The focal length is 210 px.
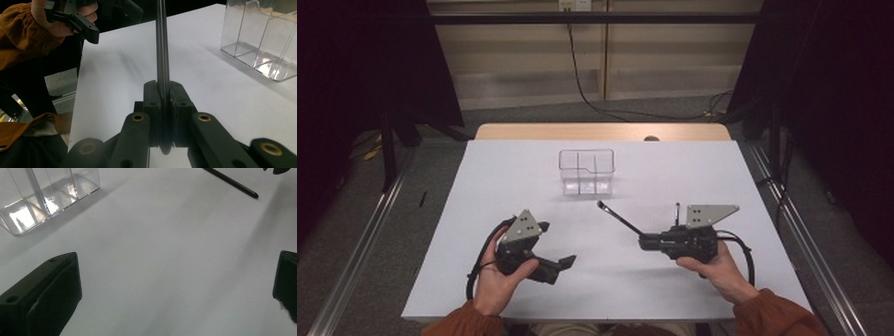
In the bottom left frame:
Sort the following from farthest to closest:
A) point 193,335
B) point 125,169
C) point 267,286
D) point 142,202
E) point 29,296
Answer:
point 125,169 → point 142,202 → point 267,286 → point 193,335 → point 29,296

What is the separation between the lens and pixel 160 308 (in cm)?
18.7

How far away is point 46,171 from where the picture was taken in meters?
0.216

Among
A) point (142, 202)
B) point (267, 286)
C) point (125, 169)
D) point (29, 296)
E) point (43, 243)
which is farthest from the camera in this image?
point (125, 169)

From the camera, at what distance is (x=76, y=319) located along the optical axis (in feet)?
0.583

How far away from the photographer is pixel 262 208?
0.922 ft

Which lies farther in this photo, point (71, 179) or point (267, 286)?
point (71, 179)

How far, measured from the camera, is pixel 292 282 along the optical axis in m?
0.077

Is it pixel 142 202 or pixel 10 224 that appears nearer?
pixel 10 224

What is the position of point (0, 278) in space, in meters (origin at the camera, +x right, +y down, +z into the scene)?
(-0.138, 0.025, 0.200)

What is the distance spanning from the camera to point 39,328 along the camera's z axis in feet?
0.212

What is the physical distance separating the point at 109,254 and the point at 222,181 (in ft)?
0.712

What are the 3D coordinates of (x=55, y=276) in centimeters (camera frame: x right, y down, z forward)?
(-3.3, 0.9, 7.5)

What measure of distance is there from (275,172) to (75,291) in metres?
0.194

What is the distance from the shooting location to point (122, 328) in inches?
6.88

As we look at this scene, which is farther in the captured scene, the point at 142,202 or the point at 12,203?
the point at 142,202

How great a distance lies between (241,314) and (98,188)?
23.6 centimetres

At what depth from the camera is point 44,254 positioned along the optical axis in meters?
0.219

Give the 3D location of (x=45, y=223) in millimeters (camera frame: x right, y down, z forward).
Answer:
(-120, -33, 248)

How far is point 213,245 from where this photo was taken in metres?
0.235

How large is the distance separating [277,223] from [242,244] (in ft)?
0.228

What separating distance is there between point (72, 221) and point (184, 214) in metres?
0.138
